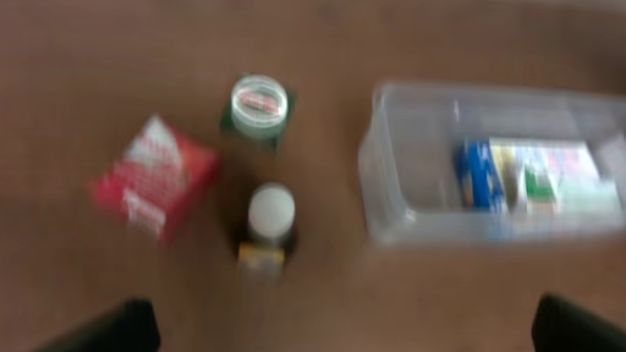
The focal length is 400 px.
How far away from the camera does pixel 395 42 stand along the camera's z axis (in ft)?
1.729

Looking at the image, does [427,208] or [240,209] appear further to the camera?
[427,208]

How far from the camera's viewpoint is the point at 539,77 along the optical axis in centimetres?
55.1

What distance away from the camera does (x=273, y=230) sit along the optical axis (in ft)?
0.874

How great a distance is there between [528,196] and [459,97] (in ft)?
0.403

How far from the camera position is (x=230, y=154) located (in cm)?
40.6

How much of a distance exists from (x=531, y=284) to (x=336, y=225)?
0.212 metres

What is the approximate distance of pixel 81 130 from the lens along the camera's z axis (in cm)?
39.0

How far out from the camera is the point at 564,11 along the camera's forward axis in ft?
2.101

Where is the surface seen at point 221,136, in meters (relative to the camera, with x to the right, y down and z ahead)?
(-0.093, -0.041, 0.413)

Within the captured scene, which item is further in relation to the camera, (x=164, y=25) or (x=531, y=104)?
(x=164, y=25)

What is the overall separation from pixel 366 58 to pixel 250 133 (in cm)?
19.5

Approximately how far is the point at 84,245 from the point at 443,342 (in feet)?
1.064

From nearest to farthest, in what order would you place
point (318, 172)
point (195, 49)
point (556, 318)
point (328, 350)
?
point (556, 318)
point (328, 350)
point (318, 172)
point (195, 49)

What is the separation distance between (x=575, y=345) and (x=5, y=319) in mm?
374

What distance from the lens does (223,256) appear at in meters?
0.358

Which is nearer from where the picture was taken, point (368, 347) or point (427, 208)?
point (368, 347)

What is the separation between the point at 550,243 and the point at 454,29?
1.065 ft

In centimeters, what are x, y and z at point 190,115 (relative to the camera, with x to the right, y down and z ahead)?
(-12.6, -6.3, 41.8)

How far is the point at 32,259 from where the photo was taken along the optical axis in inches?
13.02

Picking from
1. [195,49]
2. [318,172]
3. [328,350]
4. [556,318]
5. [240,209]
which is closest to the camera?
[556,318]

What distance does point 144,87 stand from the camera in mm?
424

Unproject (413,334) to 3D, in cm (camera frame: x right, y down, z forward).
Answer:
(9.2, 14.3, 35.4)
